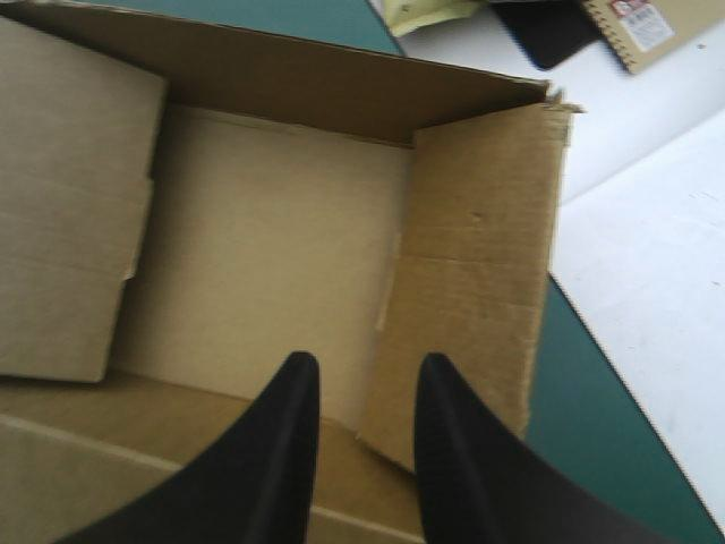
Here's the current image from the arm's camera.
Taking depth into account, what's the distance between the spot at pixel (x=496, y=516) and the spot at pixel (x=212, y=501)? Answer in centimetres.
Roughly 3.3 centimetres in a straight line.
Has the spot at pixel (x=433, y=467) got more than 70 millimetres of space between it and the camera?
yes
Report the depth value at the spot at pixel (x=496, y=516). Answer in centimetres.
The depth is 6.5 centimetres.
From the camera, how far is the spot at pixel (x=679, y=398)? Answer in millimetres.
Maybe 428 millimetres.
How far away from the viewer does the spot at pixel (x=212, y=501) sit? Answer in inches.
Maybe 2.6 inches.
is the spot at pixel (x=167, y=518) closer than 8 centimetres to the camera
yes
